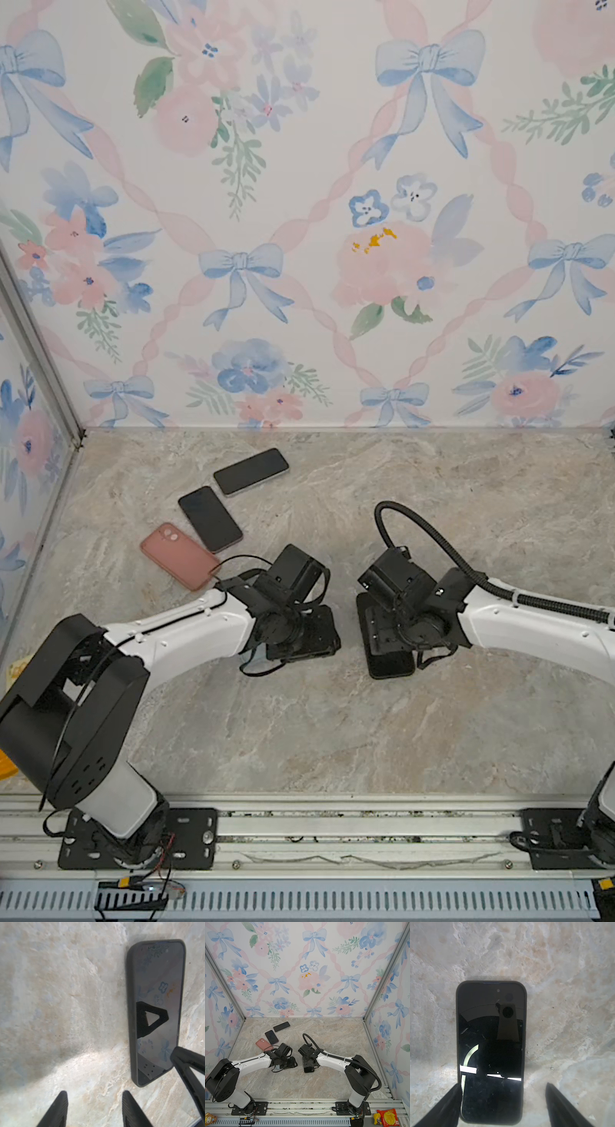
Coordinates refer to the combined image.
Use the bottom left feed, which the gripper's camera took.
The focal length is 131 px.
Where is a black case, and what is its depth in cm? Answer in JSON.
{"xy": [130, 1008], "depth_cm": 13.2}
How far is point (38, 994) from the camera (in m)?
0.096
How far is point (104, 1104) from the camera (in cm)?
15.0
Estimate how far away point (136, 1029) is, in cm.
13.8
